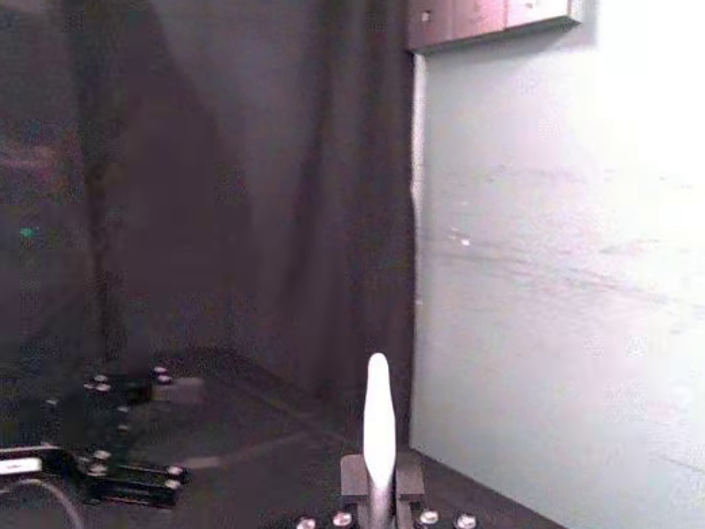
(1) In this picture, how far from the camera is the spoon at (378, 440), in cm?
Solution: 15.0 centimetres
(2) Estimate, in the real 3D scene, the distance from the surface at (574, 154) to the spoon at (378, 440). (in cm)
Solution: 65.3 centimetres
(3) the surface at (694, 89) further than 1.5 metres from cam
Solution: no
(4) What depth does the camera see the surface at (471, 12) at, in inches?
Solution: 29.7 inches
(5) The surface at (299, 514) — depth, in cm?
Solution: 43.6 centimetres
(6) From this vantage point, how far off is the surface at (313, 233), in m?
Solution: 0.872 metres
